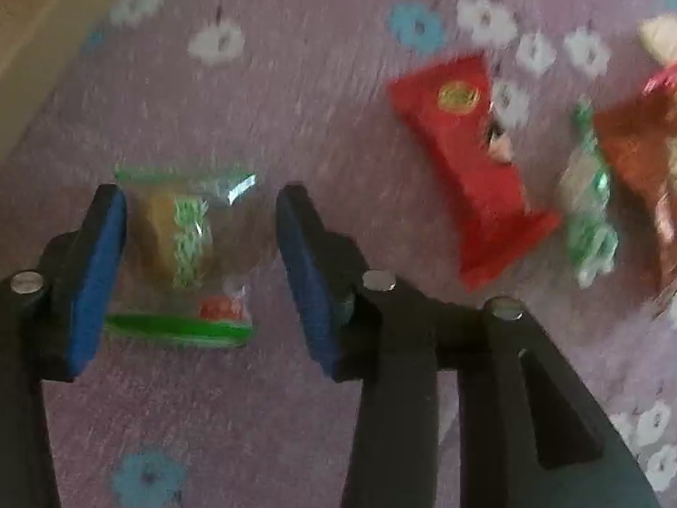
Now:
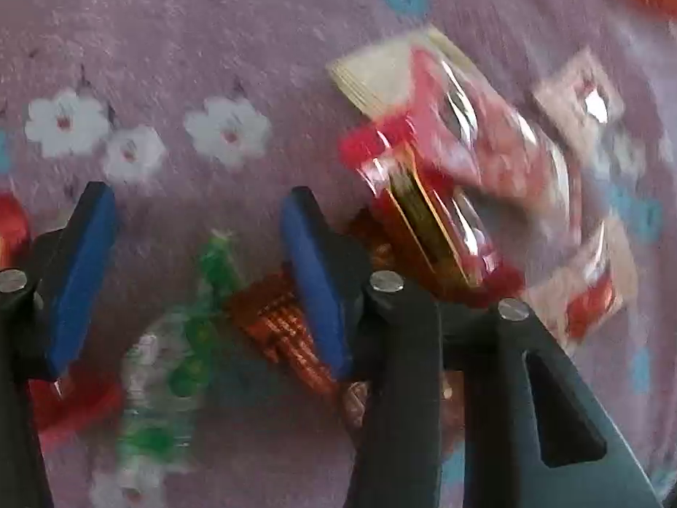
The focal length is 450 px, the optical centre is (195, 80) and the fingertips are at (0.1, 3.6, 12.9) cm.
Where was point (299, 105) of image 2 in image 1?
[621, 48]
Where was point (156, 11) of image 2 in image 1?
out of view
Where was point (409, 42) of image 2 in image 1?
out of view
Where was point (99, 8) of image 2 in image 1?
out of view
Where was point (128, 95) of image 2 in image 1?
[526, 12]
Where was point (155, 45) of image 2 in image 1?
out of view
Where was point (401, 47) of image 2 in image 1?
out of view
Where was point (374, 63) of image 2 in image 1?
[665, 28]
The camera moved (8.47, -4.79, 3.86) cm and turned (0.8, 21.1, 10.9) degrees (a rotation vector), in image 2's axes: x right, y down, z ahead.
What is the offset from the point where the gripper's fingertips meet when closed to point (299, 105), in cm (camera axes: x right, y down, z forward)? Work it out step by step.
In image 1: (621, 48)
Lens distortion: too large to triangulate
Depth ≈ 14.0 cm
Right of the camera = (x − centre x) × depth ÷ focal length = (299 − 195) × 14.0 ÷ 450 = 3.2 cm
Down from the camera = (y − centre y) × depth ÷ focal length = (105 − 80) × 14.0 ÷ 450 = 0.8 cm
Offset = (right, down, depth) − fingertips = (3.2, 0.8, 14.0) − (0.1, 3.6, 12.9) = (3.1, -2.8, 1.1) cm
Between the fingers? no
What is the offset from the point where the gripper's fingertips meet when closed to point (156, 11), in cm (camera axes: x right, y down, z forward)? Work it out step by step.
In image 1: out of view, so can't triangulate
Depth ≈ 15.5 cm
Right of the camera = (x − centre x) × depth ÷ focal length = (156 − 195) × 15.5 ÷ 450 = -1.3 cm
Down from the camera = (y − centre y) × depth ÷ focal length = (11 − 80) × 15.5 ÷ 450 = -2.4 cm
Offset = (right, down, depth) − fingertips = (-1.3, -2.4, 15.5) − (0.1, 3.6, 12.9) = (-1.4, -6.0, 2.6) cm
Between the fingers? no
